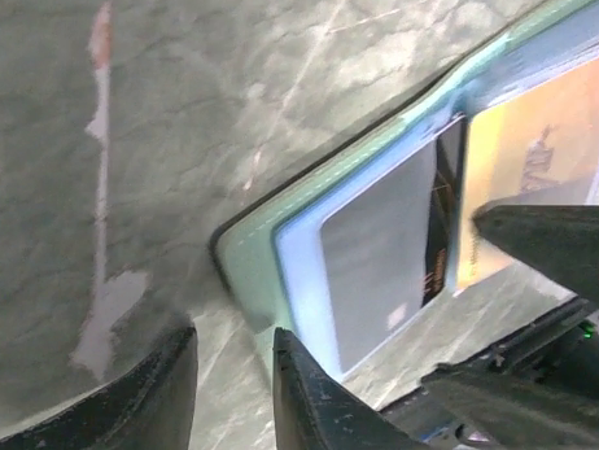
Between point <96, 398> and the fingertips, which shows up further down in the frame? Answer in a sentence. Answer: Point <96, 398> is further down in the frame.
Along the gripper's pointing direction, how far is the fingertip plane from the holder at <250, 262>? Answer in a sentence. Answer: The gripper's remaining advance to be level with the holder at <250, 262> is 1.0cm.
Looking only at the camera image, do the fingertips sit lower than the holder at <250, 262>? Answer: Yes.
